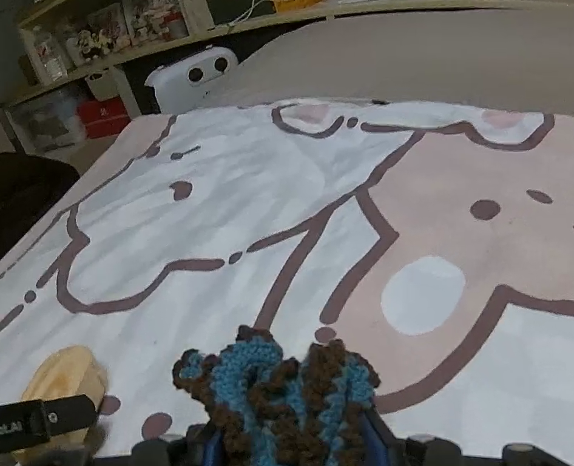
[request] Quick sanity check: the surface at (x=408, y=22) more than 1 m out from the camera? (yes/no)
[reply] no
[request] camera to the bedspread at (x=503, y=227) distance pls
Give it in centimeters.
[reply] 29.1
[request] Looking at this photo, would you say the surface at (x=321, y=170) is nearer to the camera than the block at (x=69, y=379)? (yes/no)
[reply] no
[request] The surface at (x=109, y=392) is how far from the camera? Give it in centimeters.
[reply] 25.8
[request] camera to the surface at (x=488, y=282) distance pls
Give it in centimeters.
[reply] 25.7
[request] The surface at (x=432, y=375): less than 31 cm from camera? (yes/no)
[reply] yes
